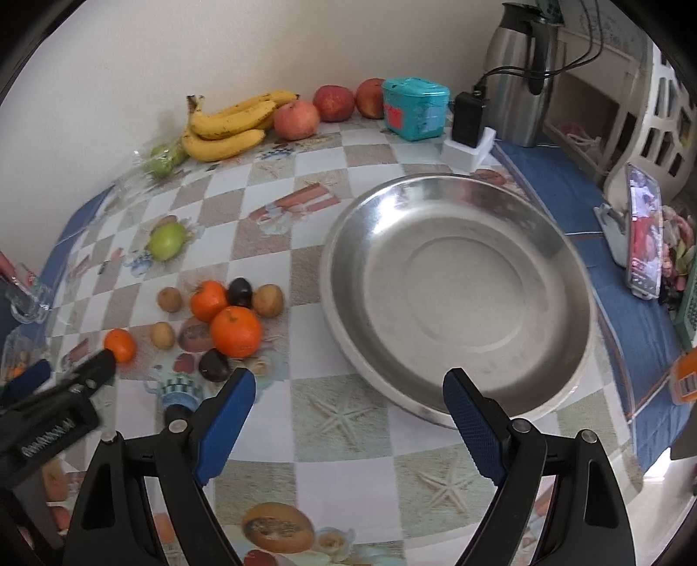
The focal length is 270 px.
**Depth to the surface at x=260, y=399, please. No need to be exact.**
7 in

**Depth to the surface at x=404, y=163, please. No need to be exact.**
12 in

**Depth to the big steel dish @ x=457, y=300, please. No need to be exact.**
8 in

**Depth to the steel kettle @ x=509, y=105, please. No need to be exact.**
12 in

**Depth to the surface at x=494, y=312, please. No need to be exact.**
8 in

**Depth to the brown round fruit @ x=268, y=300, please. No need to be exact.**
8 in

